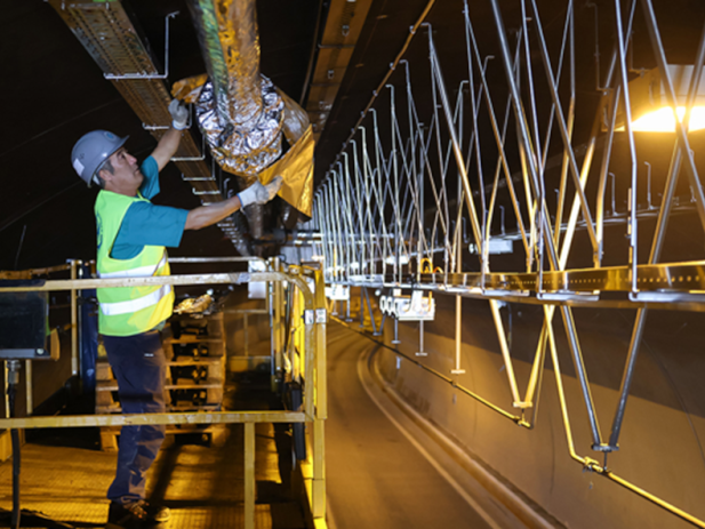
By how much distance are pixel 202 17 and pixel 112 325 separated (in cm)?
169

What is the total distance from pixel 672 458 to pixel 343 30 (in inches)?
187

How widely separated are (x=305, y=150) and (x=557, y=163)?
312 cm

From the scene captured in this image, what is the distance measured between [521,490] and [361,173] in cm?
634

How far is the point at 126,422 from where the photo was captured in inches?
110

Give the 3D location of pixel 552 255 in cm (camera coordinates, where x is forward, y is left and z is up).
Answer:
(333, -114, 5)

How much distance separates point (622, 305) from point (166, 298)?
7.88 ft

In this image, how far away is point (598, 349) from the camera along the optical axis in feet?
20.9

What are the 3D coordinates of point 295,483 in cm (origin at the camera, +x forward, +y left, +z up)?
(405, 40, -152)

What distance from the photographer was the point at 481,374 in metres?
9.56

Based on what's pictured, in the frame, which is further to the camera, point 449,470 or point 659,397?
point 449,470

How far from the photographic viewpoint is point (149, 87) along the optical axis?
4520 mm

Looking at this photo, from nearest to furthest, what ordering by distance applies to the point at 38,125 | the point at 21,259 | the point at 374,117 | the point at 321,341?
the point at 321,341 → the point at 38,125 → the point at 374,117 → the point at 21,259

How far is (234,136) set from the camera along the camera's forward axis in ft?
13.6

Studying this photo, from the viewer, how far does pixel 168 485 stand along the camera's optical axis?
4.16 m

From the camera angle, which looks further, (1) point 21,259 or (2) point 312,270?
(1) point 21,259

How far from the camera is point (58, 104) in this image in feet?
18.4

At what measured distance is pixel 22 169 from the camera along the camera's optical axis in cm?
649

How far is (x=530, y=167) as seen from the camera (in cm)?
341

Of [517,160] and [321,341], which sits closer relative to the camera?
[321,341]

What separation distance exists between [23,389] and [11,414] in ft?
20.5

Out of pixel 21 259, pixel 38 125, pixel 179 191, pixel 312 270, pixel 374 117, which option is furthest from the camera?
pixel 179 191

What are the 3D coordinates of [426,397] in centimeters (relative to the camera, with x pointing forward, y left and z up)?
(1224, -156, -278)
